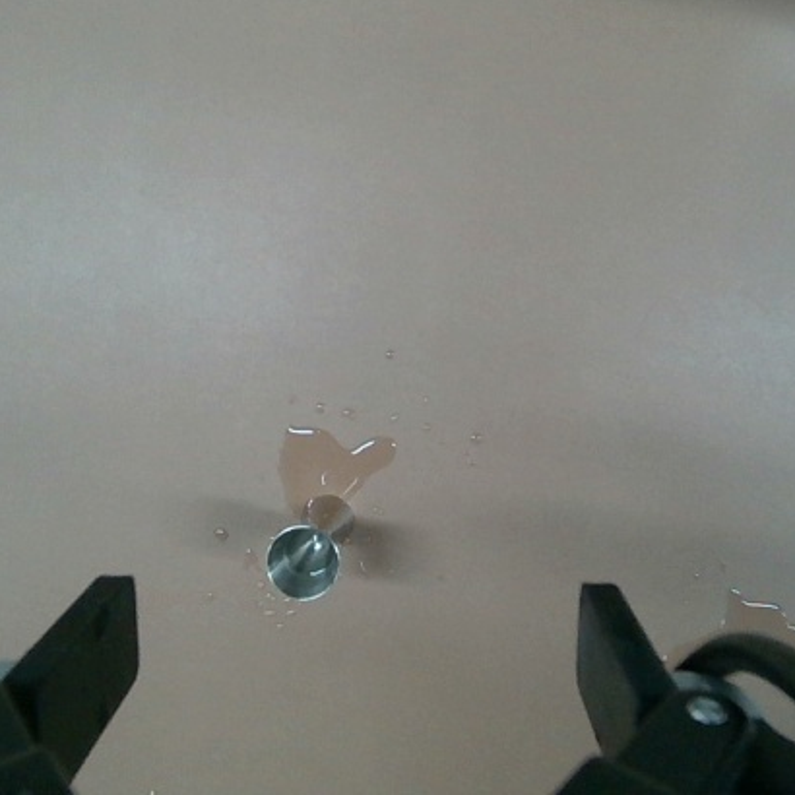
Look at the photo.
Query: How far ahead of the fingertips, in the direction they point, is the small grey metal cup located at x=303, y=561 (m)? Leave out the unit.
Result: 0.315
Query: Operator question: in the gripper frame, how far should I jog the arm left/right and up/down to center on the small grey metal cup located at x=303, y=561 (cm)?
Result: left: 5.7, down: 11.1
